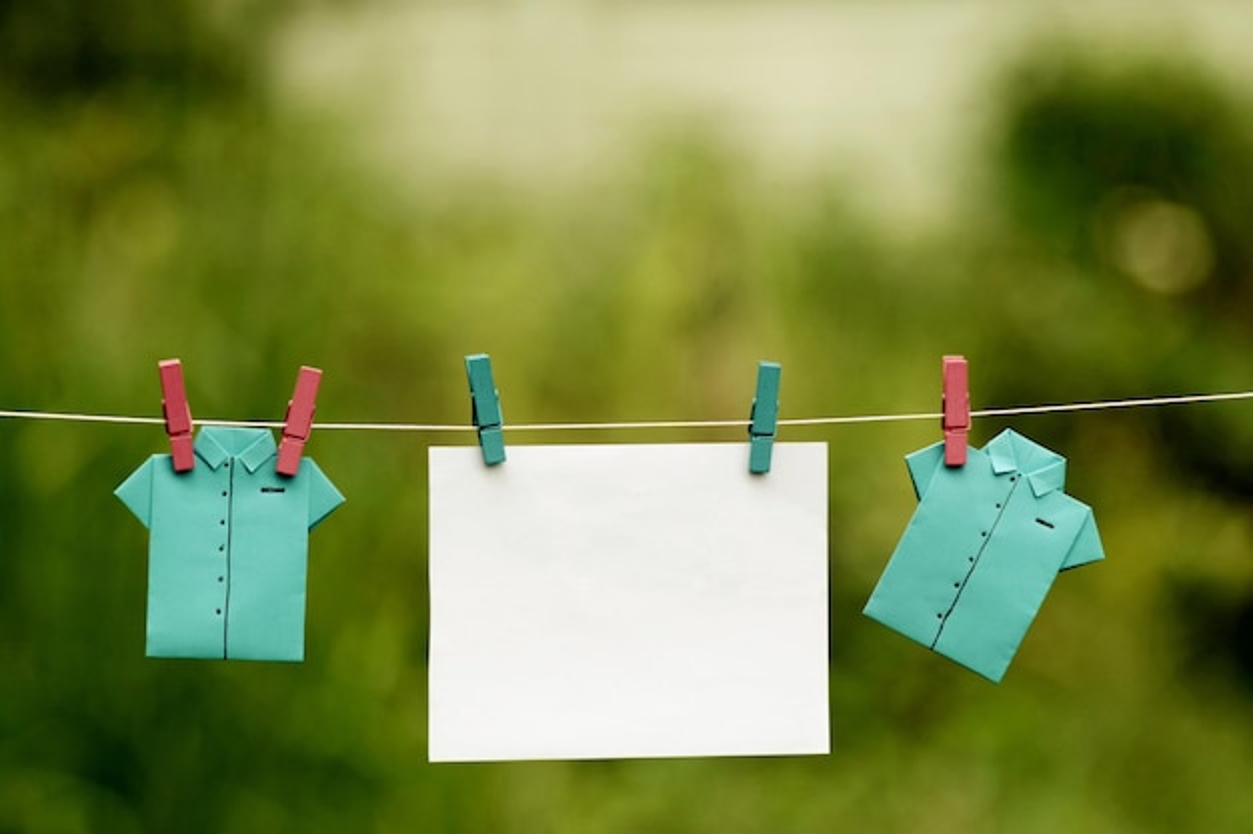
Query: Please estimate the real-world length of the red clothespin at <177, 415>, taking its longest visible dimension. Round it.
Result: 3 cm
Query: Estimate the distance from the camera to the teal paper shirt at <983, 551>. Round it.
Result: 59 cm
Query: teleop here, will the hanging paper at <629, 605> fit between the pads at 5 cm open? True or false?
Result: False
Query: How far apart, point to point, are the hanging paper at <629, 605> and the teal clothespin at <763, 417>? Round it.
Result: 7 cm
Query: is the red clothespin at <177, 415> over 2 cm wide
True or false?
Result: False
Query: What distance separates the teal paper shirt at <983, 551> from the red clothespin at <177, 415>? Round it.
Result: 25 cm
